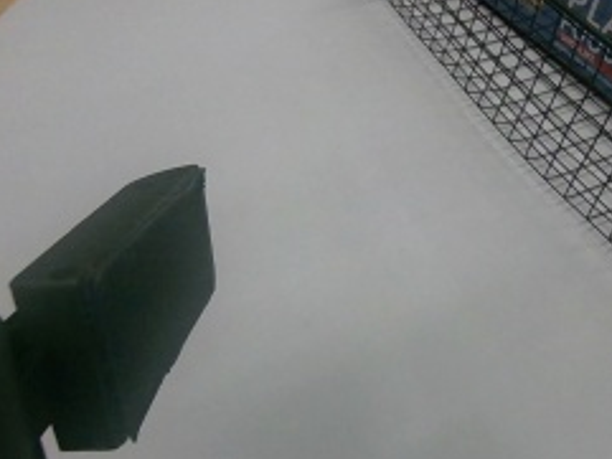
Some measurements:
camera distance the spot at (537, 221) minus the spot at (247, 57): -0.086 meters
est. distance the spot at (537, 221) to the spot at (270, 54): 0.175 meters
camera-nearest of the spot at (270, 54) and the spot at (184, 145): the spot at (184, 145)
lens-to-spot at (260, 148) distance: 0.264 meters
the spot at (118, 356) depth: 0.074 meters
